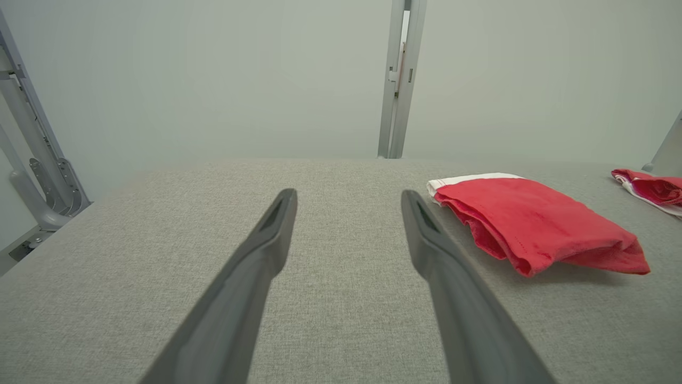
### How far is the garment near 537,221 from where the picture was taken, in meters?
0.252 m.

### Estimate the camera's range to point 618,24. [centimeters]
65.2 cm.

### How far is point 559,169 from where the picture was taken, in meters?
0.480 m.

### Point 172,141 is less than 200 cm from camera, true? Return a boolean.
True

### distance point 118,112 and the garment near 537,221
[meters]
0.995 m.

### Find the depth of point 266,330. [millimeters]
206 mm.

